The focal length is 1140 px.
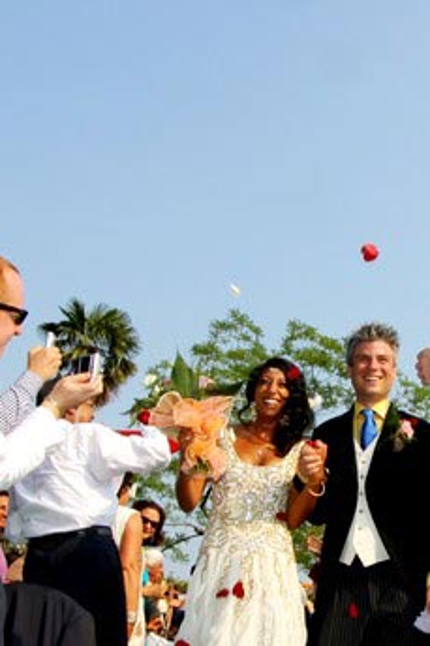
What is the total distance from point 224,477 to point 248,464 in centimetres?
15

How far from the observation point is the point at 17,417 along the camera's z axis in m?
6.41

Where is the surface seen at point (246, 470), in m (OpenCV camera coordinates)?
(0.18, 0.82, 6.29)

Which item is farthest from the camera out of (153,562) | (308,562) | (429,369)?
(308,562)

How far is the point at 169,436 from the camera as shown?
22.3 feet

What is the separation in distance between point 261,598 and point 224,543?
403 millimetres

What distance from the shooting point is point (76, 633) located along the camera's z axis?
573 centimetres

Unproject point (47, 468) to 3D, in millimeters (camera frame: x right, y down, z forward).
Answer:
(-990, 866, 6778)

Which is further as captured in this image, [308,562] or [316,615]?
[308,562]

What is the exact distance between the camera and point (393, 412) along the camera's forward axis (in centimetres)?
629

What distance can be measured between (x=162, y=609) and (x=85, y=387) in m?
10.2

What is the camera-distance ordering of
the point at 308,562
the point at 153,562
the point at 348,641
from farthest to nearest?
the point at 308,562
the point at 153,562
the point at 348,641

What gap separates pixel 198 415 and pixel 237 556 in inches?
32.2

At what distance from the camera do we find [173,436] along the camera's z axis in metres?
6.77

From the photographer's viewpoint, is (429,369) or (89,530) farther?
(89,530)

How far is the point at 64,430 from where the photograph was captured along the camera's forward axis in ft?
13.8

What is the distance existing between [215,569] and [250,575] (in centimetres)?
21

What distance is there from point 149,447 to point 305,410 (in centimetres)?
101

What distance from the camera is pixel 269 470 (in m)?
6.29

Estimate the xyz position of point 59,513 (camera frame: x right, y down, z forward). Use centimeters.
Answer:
(-93, 114, 678)

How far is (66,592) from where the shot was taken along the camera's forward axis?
6.71 meters

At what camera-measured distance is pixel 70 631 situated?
5712 mm

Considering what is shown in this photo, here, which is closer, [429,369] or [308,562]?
[429,369]
